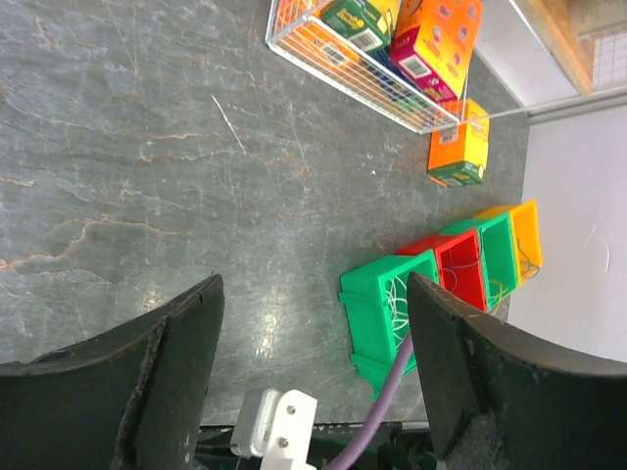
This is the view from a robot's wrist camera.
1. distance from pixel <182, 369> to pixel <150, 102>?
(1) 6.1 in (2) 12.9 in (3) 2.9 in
2
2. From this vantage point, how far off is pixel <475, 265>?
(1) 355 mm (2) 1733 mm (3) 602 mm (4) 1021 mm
3
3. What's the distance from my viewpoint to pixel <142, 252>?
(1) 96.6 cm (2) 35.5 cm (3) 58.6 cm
2
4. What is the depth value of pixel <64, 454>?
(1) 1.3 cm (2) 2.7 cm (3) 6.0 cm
3
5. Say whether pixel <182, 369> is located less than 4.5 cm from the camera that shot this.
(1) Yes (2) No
2
